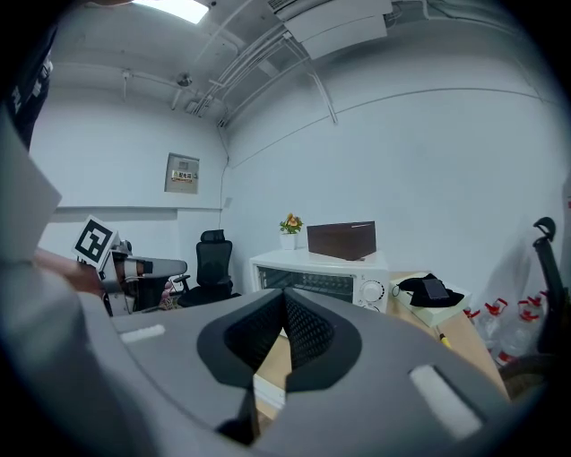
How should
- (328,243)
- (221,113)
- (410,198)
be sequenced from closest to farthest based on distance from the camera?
(328,243) → (410,198) → (221,113)

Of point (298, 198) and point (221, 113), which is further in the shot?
point (221, 113)

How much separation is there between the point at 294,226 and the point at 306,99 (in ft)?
5.02

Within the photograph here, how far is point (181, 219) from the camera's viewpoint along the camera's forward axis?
61.35 inches

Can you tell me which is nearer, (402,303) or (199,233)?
(402,303)

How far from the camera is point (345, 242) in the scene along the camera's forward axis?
0.35m

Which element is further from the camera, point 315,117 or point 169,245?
point 169,245

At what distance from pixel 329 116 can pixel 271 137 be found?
2.417ft

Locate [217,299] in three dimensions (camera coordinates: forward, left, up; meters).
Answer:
(1.205, 0.685, -0.723)

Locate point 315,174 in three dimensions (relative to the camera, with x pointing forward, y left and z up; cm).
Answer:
(116.9, -27.0, 49.4)

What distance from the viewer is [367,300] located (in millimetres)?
266

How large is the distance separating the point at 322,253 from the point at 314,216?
2.620 feet

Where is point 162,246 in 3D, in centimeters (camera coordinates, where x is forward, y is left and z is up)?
(141.7, 160.5, -25.3)

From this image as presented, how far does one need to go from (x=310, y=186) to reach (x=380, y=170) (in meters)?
0.60

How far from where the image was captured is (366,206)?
0.93m

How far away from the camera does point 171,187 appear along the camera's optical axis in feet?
4.74

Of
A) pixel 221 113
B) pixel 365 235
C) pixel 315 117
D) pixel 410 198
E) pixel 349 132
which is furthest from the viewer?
pixel 221 113

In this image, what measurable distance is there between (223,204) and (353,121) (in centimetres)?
196.2

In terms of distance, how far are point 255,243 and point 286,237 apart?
1.21 m

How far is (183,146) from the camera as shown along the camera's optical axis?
58.95 inches

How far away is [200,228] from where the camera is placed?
68.42 inches

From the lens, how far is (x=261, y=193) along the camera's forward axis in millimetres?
1590

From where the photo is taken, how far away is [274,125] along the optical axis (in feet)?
4.65
